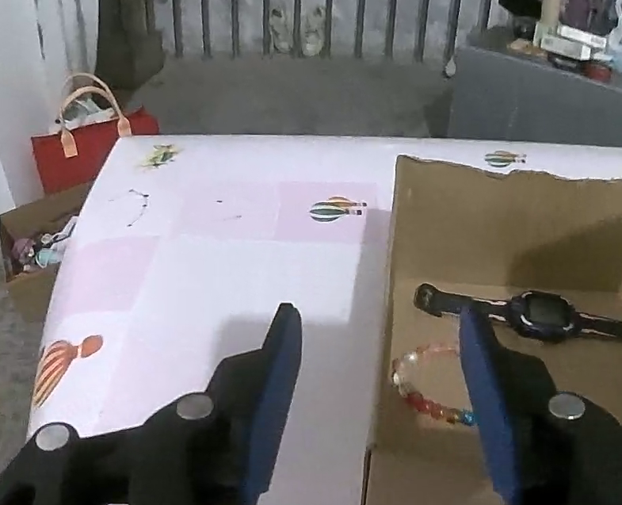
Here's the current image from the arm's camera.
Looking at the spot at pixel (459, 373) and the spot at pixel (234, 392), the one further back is the spot at pixel (459, 373).
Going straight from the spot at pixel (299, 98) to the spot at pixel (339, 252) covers 1.55 m.
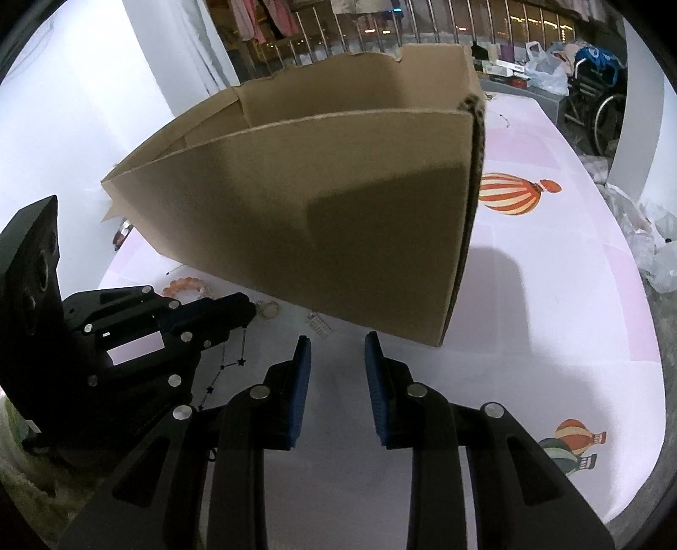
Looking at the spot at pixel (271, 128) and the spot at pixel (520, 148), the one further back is the spot at pixel (520, 148).
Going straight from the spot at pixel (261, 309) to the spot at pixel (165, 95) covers 1.30 m.
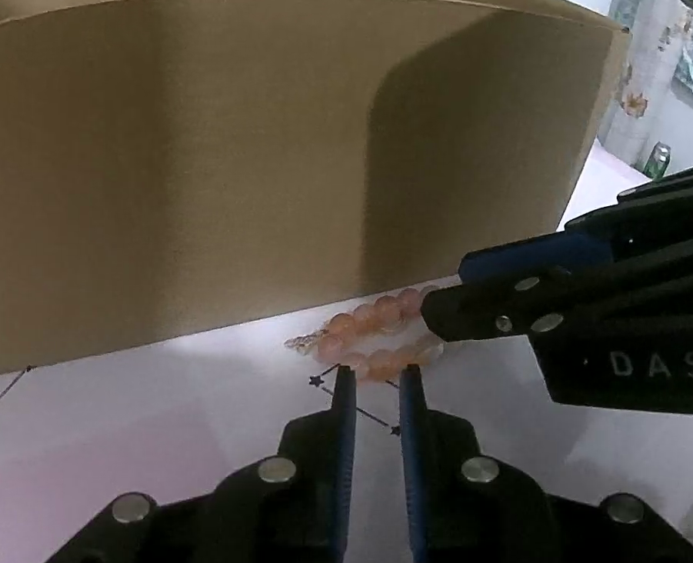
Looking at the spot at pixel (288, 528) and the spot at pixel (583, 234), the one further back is the spot at pixel (583, 234).
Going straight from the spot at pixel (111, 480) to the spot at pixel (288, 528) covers 0.08 m.
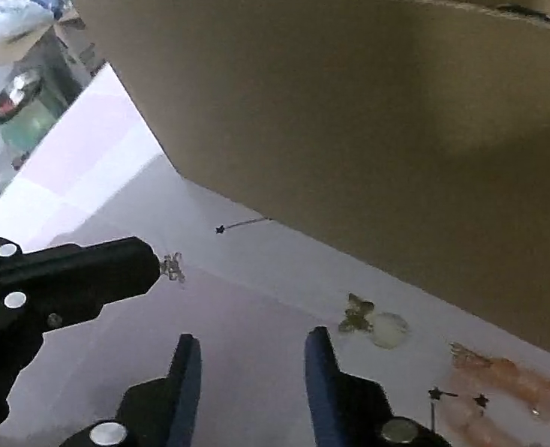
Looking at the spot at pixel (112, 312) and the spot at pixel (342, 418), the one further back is the spot at pixel (112, 312).
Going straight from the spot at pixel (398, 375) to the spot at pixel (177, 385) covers 0.09 m.
